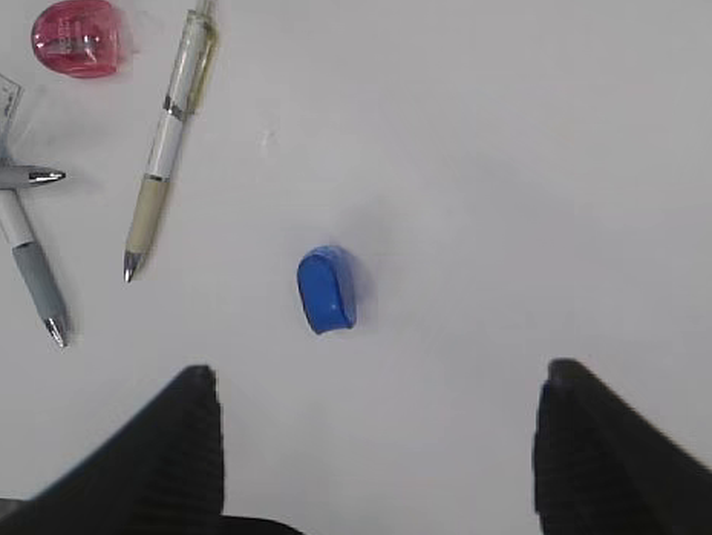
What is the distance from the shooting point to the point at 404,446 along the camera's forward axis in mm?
371

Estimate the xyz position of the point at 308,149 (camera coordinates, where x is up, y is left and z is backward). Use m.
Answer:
(0.058, 0.024, -0.370)

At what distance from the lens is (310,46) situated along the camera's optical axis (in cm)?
36.6

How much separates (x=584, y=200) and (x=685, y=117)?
0.06m

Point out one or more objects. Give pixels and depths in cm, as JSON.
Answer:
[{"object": "blue sharpener", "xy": [326, 290], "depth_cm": 33.8}]

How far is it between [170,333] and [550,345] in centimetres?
18.9

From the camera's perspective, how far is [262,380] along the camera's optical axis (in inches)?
15.05

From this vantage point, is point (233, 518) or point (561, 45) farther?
point (233, 518)

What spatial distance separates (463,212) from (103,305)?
0.19 meters

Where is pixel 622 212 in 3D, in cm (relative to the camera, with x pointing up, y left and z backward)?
(2.6, -12.3, -34.4)

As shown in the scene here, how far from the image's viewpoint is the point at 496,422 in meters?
0.36

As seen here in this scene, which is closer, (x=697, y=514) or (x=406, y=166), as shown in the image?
(x=697, y=514)

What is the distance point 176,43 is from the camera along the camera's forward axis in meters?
0.38

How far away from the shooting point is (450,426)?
36.6 cm

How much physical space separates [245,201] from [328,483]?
14.6 centimetres

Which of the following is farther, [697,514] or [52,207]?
[52,207]

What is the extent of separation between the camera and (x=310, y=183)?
0.37 m

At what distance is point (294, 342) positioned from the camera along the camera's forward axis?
37.8cm
